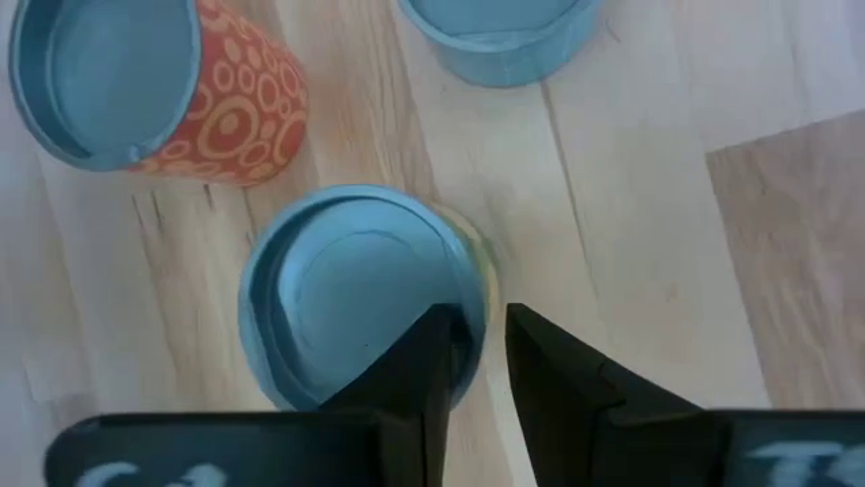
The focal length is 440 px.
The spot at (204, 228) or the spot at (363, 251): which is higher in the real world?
the spot at (363, 251)
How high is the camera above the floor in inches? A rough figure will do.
6 inches
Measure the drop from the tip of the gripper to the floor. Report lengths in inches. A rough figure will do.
2 inches
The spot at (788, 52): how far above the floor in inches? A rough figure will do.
0 inches
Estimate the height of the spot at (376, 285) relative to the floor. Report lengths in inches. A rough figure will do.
2 inches
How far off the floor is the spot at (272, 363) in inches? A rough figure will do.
2 inches
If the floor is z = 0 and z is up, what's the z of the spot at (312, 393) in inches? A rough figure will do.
2 inches
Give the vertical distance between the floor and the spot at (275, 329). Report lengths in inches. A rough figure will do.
2 inches
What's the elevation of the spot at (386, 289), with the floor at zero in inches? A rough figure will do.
2 inches
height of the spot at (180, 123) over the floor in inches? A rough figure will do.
2 inches
